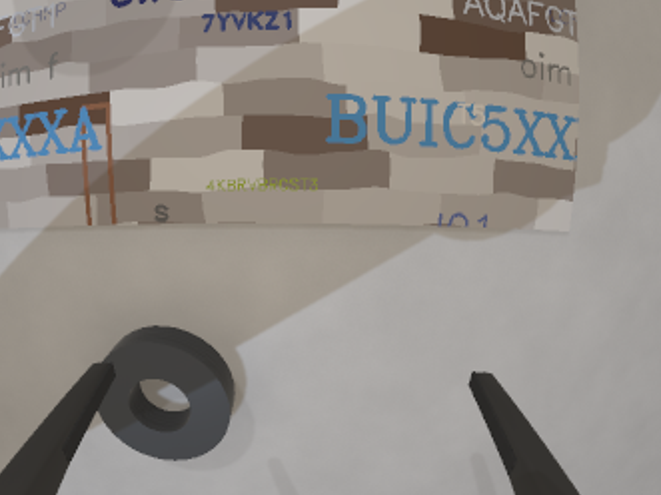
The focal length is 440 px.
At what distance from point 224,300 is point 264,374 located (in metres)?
0.044

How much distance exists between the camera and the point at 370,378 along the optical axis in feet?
0.712

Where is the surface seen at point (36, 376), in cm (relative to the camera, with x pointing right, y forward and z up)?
(-16.5, 20.4, -7.3)

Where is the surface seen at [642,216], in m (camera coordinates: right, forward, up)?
(0.176, 0.208, 0.019)

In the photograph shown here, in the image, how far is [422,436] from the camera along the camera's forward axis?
22.9 cm

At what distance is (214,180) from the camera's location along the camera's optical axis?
0.185 m

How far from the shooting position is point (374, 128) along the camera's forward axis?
0.607 feet

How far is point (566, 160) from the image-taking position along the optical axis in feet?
0.638

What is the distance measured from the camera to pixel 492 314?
0.701 feet

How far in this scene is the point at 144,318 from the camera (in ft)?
0.658

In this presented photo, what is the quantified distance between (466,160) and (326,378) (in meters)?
0.124

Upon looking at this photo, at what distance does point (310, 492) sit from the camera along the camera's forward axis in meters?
0.235

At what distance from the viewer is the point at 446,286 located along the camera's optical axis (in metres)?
0.208

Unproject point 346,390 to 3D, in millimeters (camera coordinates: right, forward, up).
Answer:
(9, 218, -72)
